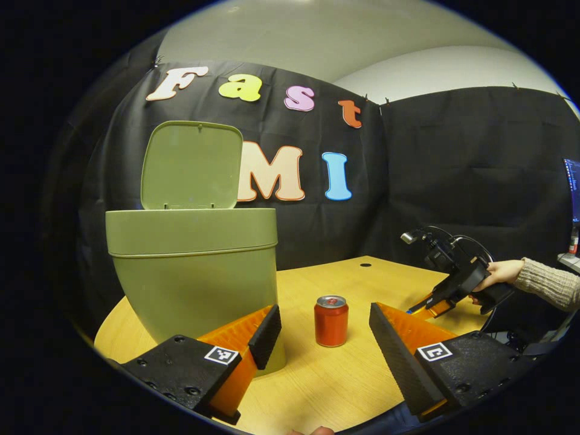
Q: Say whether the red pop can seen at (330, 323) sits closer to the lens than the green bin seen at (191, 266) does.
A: No
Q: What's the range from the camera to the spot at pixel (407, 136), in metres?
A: Roughly 0.961 metres.
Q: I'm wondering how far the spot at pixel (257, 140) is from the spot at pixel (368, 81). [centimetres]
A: 160.7 centimetres
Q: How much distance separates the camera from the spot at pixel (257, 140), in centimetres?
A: 79.7 centimetres from the camera.
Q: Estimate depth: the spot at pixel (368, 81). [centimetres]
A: Depth: 137.5 centimetres.
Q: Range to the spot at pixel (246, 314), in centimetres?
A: 17.1 centimetres from the camera.
